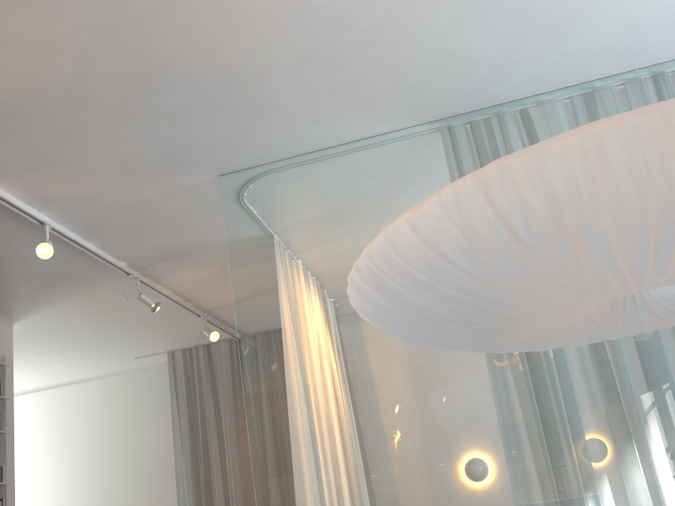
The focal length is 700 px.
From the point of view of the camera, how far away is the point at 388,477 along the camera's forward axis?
9.59ft

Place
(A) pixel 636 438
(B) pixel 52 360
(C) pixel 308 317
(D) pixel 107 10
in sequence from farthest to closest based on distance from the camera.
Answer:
(B) pixel 52 360 → (C) pixel 308 317 → (A) pixel 636 438 → (D) pixel 107 10

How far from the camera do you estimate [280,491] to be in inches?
118

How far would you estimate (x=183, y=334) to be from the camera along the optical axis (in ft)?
20.1

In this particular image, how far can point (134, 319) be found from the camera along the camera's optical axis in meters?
5.52

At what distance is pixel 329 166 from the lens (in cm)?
346

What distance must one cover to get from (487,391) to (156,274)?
2581 millimetres

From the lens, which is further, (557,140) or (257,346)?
(257,346)

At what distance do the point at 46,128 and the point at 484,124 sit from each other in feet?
6.41

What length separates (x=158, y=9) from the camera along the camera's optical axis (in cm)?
245

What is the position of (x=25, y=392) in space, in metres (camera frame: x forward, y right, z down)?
(7.14, -3.22, 1.45)

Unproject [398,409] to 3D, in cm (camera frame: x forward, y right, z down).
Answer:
(301, 26, 68)

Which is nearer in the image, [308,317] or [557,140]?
[557,140]

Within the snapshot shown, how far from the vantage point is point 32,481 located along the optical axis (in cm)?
680

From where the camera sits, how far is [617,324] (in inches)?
77.7

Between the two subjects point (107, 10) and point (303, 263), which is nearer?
point (107, 10)

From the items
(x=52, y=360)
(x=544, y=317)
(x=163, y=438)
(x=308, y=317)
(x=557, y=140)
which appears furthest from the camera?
(x=163, y=438)

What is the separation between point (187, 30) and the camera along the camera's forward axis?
256 centimetres

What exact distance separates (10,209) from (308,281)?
159 centimetres

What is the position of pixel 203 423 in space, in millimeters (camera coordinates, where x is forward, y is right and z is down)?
(6247, -1208, 1544)

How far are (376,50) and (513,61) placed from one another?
0.64m

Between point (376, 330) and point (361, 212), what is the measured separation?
22.7 inches

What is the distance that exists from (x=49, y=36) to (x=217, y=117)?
0.80 meters
